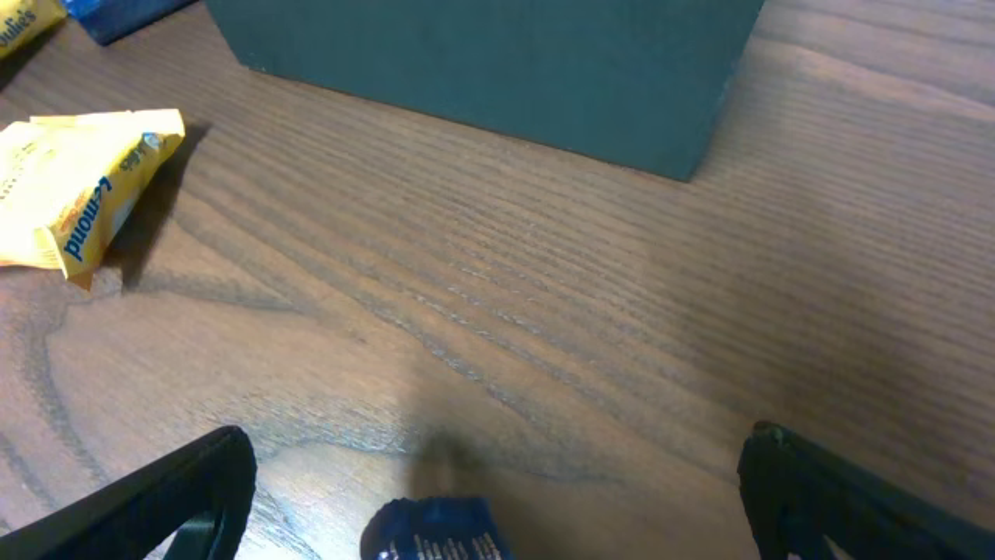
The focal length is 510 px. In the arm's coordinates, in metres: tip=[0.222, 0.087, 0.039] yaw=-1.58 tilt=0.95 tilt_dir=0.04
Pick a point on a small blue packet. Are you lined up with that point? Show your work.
Small blue packet: at (437, 528)
Where the gripper would land if it went straight down: (505, 495)
Offset right in the image ≈ -0.016 m
Offset up in the image ≈ -0.009 m
Image right, in the arm's axes = (cos(yaw), sin(yaw)) = (cos(-1.58), sin(-1.58)) = (-0.009, -1.000)
Image up, in the arm's axes = (-sin(yaw), cos(yaw)) = (1.000, -0.009)
Move = offset right · image right + offset up · image up = -0.016 · (-0.009, -1.000) + (-0.009) · (1.000, -0.009) = (-0.009, 0.016) m
Target = tip + move = (0.222, 0.087) + (-0.009, 0.016) = (0.213, 0.103) m
Distance to move = √((-0.009)² + 0.016²) = 0.018 m
Lined up (within 0.02 m)? 0.018 < 0.02, so yes
